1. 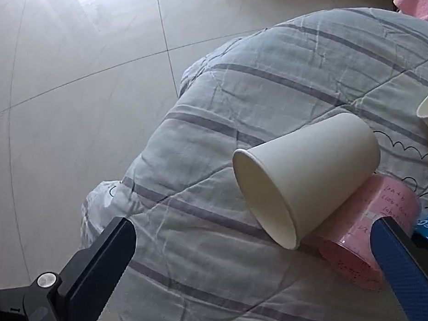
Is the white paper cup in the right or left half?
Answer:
right
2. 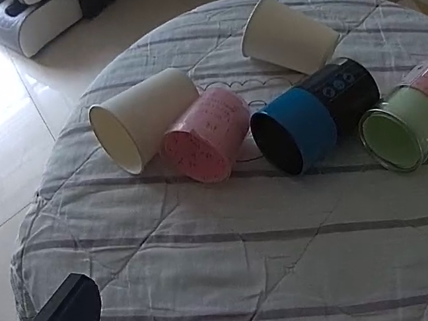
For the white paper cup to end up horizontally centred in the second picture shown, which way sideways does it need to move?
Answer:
right
